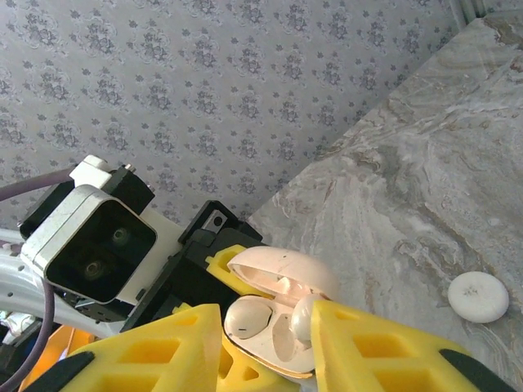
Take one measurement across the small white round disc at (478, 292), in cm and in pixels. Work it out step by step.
True span ≈ 4.8 cm
Edge pixels: (478, 271), (478, 322)
Span in the image = 322 - 271 = 51 px
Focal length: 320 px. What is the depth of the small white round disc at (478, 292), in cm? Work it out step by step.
Depth = focal length · true span / span in the image = 320 · 4.8 / 51 = 30.1 cm
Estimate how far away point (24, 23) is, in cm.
50.0
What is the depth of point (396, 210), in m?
0.450
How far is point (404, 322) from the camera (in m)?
0.346
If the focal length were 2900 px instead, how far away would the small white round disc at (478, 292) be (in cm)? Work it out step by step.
Depth = focal length · true span / span in the image = 2900 · 4.8 / 51 = 272.9 cm
